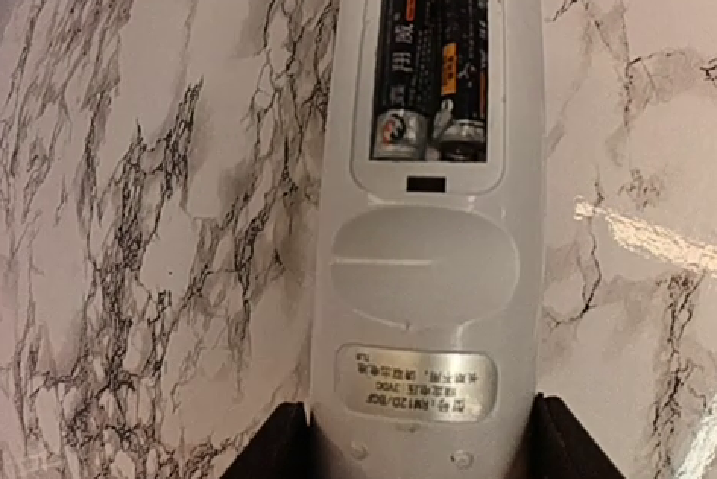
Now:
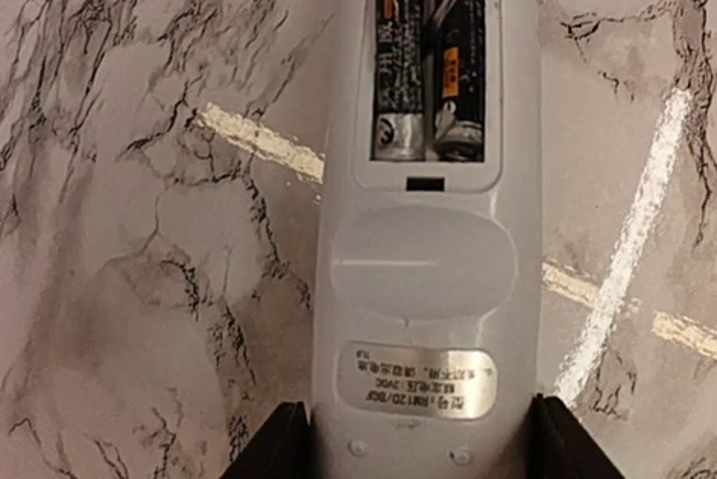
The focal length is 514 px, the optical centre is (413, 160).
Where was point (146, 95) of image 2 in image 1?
hidden
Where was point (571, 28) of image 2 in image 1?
[708, 71]
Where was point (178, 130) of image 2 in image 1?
hidden
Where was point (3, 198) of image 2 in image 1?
[265, 252]
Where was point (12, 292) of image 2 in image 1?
[281, 325]
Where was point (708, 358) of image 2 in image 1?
out of view
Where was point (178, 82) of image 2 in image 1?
hidden
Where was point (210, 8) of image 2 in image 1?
hidden
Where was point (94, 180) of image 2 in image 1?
hidden
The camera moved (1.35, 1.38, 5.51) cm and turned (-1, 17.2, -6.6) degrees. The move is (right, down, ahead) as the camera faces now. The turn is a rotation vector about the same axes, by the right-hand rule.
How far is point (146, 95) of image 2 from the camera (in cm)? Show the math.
In image 1: hidden, so can't triangulate
Depth: about 15.9 cm
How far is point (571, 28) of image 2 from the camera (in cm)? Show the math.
In image 1: (708, 71)
Lens distortion: too large to triangulate
Depth: about 15.9 cm
